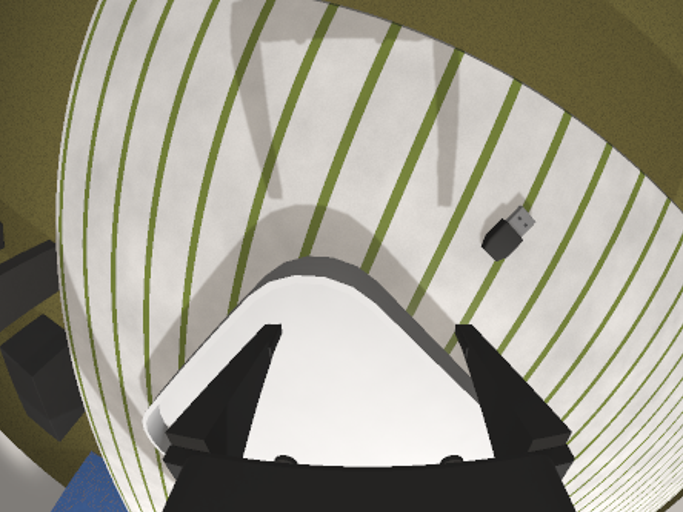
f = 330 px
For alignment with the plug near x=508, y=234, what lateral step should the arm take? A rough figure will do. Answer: Right 7 centimetres.
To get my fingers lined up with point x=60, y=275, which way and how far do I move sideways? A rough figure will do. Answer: Left 26 centimetres.
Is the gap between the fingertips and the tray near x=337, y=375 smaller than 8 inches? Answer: Yes.
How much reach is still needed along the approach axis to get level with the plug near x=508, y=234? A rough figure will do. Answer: 3 centimetres.
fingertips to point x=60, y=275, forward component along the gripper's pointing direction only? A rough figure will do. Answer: 6 centimetres.
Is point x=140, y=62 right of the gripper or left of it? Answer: Left.
